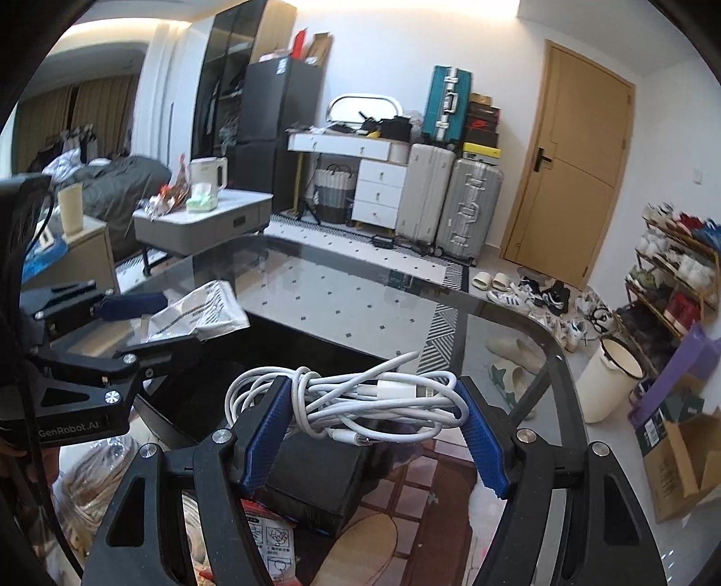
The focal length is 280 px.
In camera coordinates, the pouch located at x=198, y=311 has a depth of 14.9 centimeters.
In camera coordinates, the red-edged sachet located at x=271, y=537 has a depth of 11.3 centimeters.
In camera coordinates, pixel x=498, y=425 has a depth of 7.6 centimeters.
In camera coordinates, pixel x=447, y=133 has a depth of 154.6 centimeters.
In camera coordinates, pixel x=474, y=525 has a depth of 15.7 centimeters.
